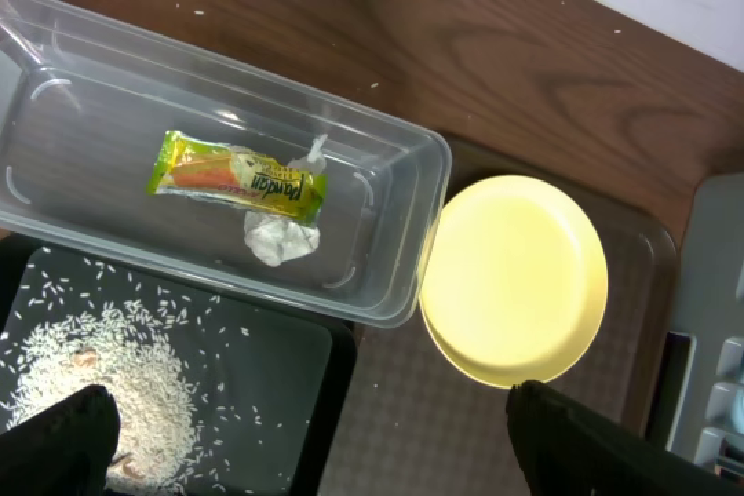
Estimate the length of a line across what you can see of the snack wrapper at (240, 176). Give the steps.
True size: about 13.3 cm
Edge pixels: (157, 160), (325, 194)
Size in pixels = sqrt((325 - 157)^2 + (194 - 160)^2) = 171 px
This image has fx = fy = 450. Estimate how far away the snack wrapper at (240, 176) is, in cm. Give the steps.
Distance from the camera = focal length * true size / size in pixels = 450 * 13.3 / 171 = 35.0 cm
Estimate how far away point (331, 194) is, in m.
0.384
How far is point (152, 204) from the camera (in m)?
0.360
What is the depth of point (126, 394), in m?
0.349
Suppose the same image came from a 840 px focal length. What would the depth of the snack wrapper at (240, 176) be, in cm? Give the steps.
Distance from the camera = focal length * true size / size in pixels = 840 * 13.3 / 171 = 65.3 cm
